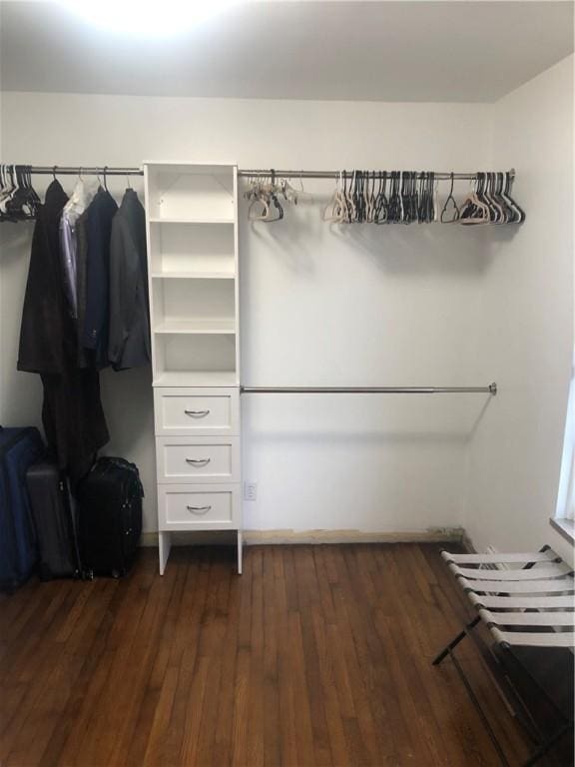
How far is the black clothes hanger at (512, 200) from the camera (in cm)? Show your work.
Opposite edges: (507, 171), (520, 224)
Actual span ≈ 25.8 cm
Span in pixels = sqrt((520 - 507)^2 + (224 - 171)^2) = 55 px
Focal length ≈ 520 px
Depth = focal length * actual span / span in pixels = 520 * 25.8 / 55 = 243.9 cm
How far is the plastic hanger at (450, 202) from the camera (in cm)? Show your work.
Opposite edges: (452, 172), (447, 223)
Actual span ≈ 26.5 cm
Span in pixels = sqrt((452 - 447)^2 + (223 - 172)^2) = 51 px
Depth = focal length * actual span / span in pixels = 520 * 26.5 / 51 = 270.2 cm
